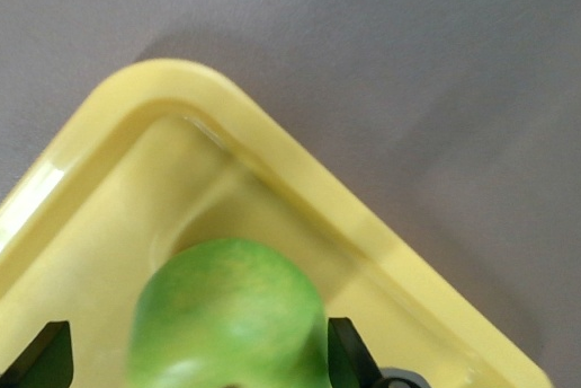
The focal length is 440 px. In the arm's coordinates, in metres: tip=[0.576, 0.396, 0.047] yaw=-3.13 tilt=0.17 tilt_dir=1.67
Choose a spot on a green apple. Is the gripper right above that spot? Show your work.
Green apple: pixel (228, 359)
Where the gripper would land: (200, 327)
Gap right in the image ≈ 0.010 m
Gap up in the image ≈ 0.006 m (measured parallel to the ground, though from here the point appears below the landing spot)
Image right, in the arm's axes = (cos(yaw), sin(yaw)) = (cos(-3.13), sin(-3.13)) = (-1.000, -0.012)
Image up, in the arm's axes = (-sin(yaw), cos(yaw)) = (0.012, -1.000)
Move = gap right × image right + gap up × image up = 0.010 × (-1.000, -0.012) + 0.006 × (0.012, -1.000) = (-0.010, -0.006) m
New position = tip + move = (0.576, 0.396) + (-0.010, -0.006) = (0.566, 0.390) m
Distance to move = √((-0.010)² + (-0.006)²) = 0.012 m
Lined up (within 0.02 m)? 0.012 < 0.02, so yes
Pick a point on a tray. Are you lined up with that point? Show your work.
Tray: pixel (167, 161)
Where the gripper would land: (200, 327)
Gap right in the image ≈ -0.013 m
Gap up in the image ≈ 0.054 m
Image right, in the arm's axes = (cos(yaw), sin(yaw)) = (cos(-3.13), sin(-3.13)) = (-1.000, -0.012)
Image up, in the arm's axes = (-sin(yaw), cos(yaw)) = (0.012, -1.000)
Move = gap right × image right + gap up × image up = -0.013 × (-1.000, -0.012) + 0.054 × (0.012, -1.000) = (0.014, -0.054) m
New position = tip + move = (0.576, 0.396) + (0.014, -0.054) = (0.590, 0.342) m
Distance to move = √(0.014² + (-0.054)²) = 0.056 m
Lined up (within 0.02 m)? 0.056 ≥ 0.02, so no
